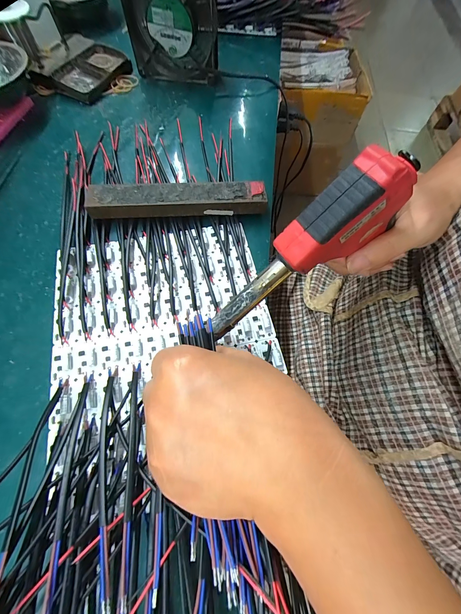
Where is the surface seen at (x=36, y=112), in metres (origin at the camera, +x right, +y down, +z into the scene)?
(-0.277, -0.278, 0.363)

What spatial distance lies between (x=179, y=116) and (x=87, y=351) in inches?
13.74

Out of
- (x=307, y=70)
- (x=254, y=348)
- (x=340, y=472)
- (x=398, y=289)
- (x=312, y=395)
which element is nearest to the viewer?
(x=340, y=472)

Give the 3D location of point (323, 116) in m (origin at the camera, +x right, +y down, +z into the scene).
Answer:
(0.342, -0.704, 0.940)

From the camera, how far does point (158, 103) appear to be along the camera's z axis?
0.37 metres

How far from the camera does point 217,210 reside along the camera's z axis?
0.28 metres

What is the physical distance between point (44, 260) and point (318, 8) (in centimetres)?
61.6

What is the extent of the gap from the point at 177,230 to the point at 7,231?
7.25 inches

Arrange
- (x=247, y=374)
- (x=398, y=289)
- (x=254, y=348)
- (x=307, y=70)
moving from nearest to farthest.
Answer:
(x=247, y=374) → (x=254, y=348) → (x=398, y=289) → (x=307, y=70)

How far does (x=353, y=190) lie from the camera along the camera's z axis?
147 mm

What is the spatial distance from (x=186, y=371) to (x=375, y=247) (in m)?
0.16

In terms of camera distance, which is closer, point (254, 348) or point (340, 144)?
point (254, 348)

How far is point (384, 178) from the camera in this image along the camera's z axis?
0.458 feet

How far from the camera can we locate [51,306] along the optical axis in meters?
0.24

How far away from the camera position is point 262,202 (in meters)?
0.28

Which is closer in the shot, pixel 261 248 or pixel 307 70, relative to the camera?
pixel 261 248

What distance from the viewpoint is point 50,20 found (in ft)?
1.18

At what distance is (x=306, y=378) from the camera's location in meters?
0.31

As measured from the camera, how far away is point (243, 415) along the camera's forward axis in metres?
0.12

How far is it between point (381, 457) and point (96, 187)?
1.278 feet

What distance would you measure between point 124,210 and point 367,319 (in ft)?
0.93

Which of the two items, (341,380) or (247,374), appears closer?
(247,374)

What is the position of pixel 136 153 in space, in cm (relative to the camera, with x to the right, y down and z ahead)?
(-12.1, -19.7, 32.5)
